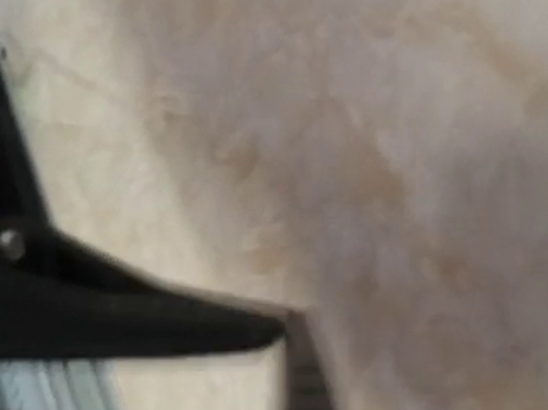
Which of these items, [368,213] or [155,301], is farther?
[368,213]

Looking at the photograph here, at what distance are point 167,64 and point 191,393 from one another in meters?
0.14

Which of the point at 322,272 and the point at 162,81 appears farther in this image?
the point at 162,81

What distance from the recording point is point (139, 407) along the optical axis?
36.8 centimetres

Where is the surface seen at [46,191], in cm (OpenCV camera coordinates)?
(-12.6, -0.8, 47.1)

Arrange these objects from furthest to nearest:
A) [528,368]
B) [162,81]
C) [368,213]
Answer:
1. [162,81]
2. [368,213]
3. [528,368]

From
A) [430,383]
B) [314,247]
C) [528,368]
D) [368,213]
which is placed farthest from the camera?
[314,247]

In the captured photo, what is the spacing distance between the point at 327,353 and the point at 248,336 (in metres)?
0.12

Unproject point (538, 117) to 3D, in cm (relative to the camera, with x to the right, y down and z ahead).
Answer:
(6.3, -2.1, 20.1)

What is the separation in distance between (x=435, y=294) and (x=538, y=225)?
3.8 cm

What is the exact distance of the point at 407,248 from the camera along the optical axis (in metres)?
0.24

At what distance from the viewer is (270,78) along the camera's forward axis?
0.29 meters

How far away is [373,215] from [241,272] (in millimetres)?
72

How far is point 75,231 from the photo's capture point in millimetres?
434

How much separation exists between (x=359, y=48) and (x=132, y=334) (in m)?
0.14

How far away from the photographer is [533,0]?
0.20 m

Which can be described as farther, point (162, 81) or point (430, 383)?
point (162, 81)

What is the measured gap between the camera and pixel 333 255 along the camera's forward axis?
0.864ft

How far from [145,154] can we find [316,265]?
0.13 metres

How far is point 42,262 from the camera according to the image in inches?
7.02

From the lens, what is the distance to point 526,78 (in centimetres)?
20.4

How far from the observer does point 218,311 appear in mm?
144

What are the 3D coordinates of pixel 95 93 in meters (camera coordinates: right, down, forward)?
(-0.088, -0.055, 0.421)
